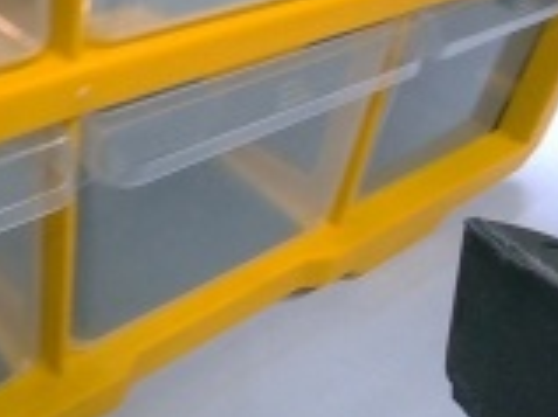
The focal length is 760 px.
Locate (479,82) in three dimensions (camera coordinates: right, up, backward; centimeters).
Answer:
(7.7, 5.0, -32.4)

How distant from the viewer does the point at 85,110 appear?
0.15 metres

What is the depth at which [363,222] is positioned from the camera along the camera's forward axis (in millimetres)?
289

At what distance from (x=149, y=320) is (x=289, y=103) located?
0.08 meters

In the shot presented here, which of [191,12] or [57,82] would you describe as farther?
[191,12]

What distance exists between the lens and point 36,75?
0.14 m

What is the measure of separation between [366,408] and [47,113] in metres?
0.15

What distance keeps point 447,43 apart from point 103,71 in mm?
133

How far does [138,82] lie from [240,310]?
108 millimetres

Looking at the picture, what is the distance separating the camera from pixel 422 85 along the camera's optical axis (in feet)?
0.94

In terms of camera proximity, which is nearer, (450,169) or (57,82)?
(57,82)

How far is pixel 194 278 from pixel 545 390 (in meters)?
0.16

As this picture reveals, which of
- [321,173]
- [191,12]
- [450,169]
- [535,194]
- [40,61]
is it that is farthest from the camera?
[535,194]

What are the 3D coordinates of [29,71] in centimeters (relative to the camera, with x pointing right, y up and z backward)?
(-4.8, 2.7, -14.2)

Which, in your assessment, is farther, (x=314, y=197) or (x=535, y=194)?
(x=535, y=194)

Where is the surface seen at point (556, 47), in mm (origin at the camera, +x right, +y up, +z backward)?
(110, 66, -336)

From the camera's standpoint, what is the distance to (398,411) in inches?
9.97

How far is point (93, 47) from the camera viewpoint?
6.02 inches

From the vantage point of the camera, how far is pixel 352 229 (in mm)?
284

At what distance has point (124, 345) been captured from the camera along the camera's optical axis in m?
0.21

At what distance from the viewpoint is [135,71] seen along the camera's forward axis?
0.16 meters

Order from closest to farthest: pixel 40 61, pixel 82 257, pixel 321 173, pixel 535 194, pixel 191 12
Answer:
pixel 40 61
pixel 191 12
pixel 82 257
pixel 321 173
pixel 535 194

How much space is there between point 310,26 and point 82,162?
0.240ft
